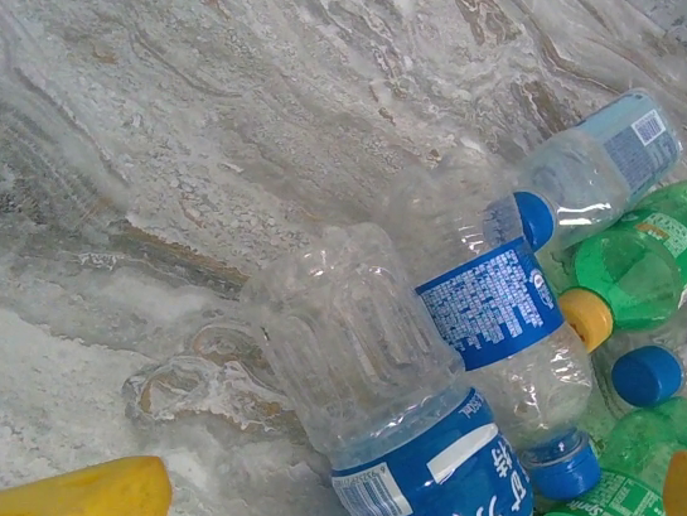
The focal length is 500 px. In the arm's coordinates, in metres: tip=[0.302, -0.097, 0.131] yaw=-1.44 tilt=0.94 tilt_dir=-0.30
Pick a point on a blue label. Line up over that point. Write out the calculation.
Blue label: pixel (420, 477)
Where the gripper would land: (264, 485)
Offset right in the picture ≈ 0.035 m
Offset up in the picture ≈ 0.003 m
Picture right, in the arm's axes = (cos(yaw), sin(yaw)) = (cos(-1.44), sin(-1.44)) = (0.130, -0.991)
Picture up, in the arm's axes = (-sin(yaw), cos(yaw)) = (0.991, 0.130)
Move = offset right · picture right + offset up · picture up = 0.035 · (0.130, -0.991) + 0.003 · (0.991, 0.130) = (0.008, -0.034) m
Goal = tip + move = (0.302, -0.097) + (0.008, -0.034) = (0.310, -0.131) m
Length of the move = √(0.008² + (-0.034)²) = 0.035 m
Lined up before the move (within 0.02 m)? 0.035 ≥ 0.02, so no
